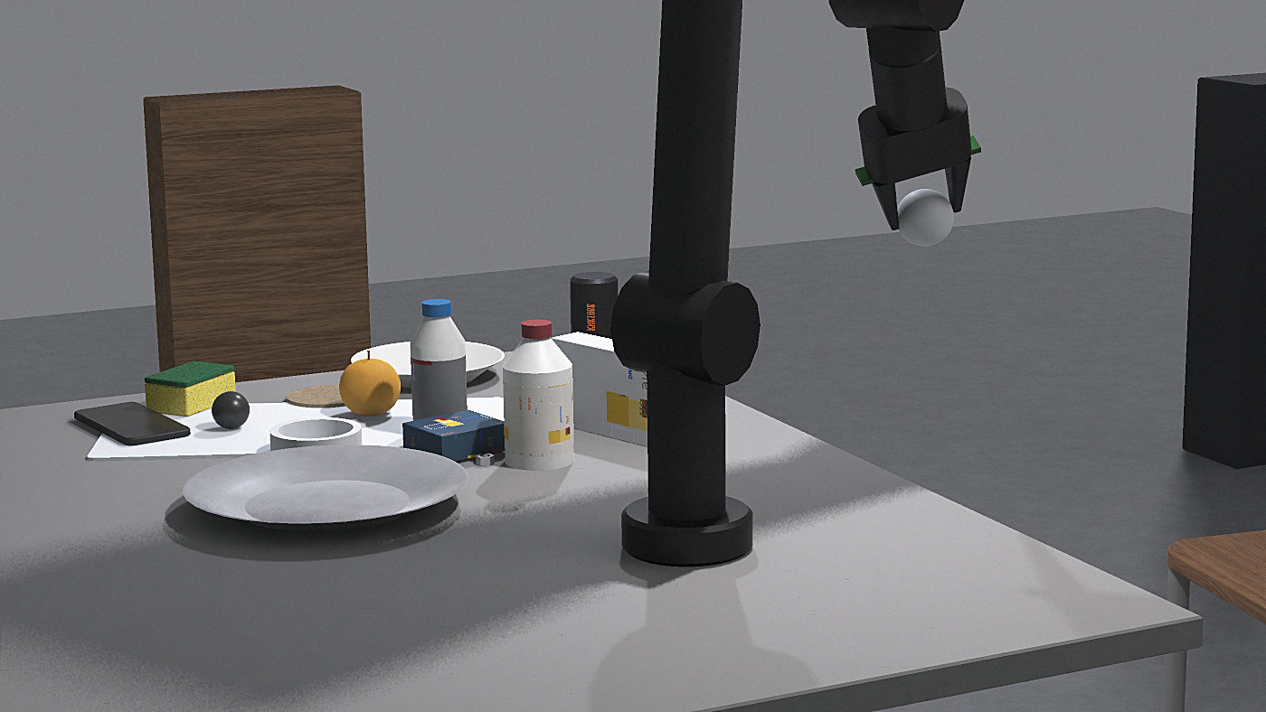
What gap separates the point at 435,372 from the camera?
236.0cm

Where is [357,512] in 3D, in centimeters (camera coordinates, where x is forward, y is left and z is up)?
(211.9, 25.4, -14.5)

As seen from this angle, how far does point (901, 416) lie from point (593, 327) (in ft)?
10.035

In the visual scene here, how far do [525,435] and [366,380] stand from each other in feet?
0.853

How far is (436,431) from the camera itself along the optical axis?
229.3 centimetres

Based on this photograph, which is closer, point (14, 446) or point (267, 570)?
point (267, 570)

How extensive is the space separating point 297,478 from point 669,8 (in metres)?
0.624

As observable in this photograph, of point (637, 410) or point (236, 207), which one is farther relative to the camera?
point (236, 207)

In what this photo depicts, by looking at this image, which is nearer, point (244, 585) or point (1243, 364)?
point (244, 585)

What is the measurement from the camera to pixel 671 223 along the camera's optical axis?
193.1 centimetres

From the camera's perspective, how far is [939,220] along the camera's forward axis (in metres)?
2.247

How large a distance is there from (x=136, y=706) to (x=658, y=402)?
0.529 meters

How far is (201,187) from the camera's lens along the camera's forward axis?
5.122 meters

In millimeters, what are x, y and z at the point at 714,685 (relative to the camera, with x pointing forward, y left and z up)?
(1693, -60, -243)

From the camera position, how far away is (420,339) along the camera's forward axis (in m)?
2.362

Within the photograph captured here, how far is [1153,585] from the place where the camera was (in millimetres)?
4270

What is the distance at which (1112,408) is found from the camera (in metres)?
5.555
